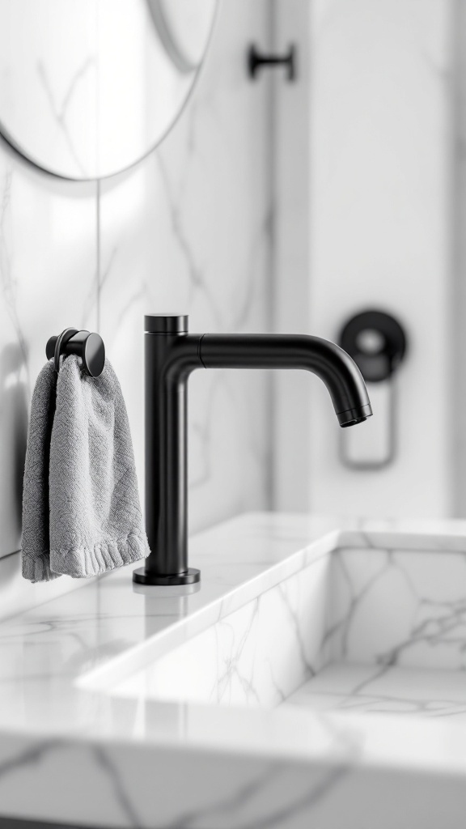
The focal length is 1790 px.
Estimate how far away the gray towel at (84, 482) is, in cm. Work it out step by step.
Edge pixels: (68, 355), (87, 578)
True size ~ 14.8 cm
Size in the image = sqrt((87 - 68)**2 + (578 - 355)**2) = 224 px
Depth = focal length * true size / size in the image = 1790 * 14.8 / 224 = 118.3 cm
